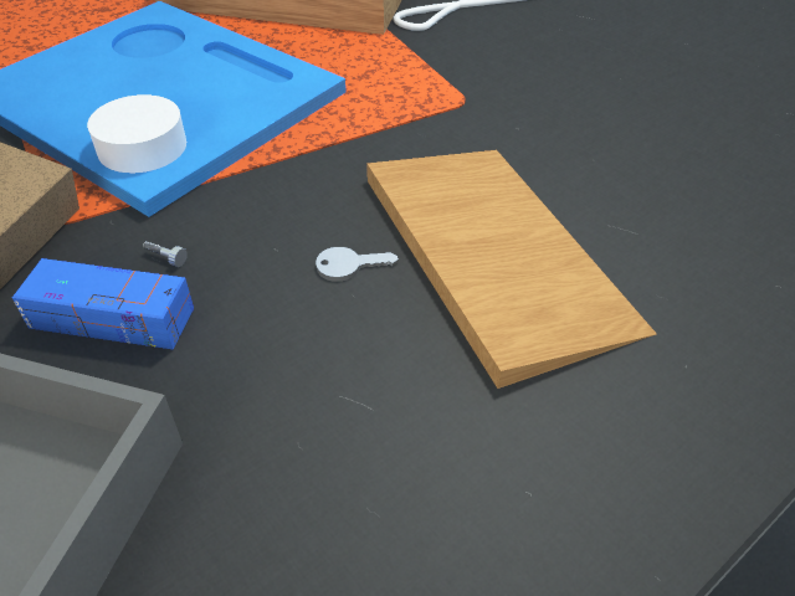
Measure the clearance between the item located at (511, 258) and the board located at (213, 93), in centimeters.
7 centimeters.
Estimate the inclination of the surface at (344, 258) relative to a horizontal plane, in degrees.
0°.
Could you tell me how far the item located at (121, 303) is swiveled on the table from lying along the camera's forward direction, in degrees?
81°.
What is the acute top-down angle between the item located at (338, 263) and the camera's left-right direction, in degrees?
2°.
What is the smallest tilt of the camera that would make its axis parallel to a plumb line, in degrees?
44°.
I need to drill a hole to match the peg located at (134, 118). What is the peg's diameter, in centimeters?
5 centimeters.
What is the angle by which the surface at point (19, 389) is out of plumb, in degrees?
0°.
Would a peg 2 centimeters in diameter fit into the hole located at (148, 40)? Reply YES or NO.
YES.
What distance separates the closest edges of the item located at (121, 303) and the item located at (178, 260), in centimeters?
2 centimeters.
